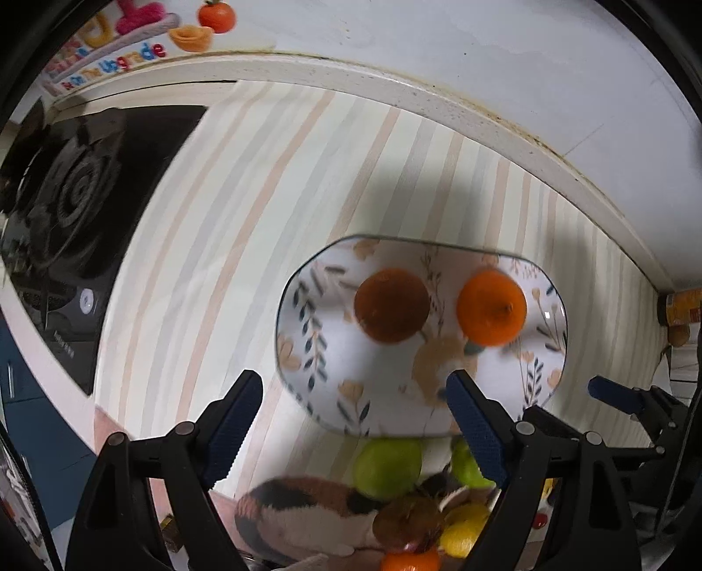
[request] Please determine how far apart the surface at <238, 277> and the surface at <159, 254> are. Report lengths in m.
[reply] 0.102
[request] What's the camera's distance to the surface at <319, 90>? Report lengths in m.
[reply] 0.254
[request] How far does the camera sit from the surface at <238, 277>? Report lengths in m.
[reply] 0.227
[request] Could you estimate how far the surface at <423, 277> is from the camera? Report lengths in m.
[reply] 0.225
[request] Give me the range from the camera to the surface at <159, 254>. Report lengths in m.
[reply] 0.224
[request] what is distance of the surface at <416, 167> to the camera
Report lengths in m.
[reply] 0.248
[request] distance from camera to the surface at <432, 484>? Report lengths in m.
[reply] 0.215
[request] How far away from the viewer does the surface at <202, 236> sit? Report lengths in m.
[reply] 0.229
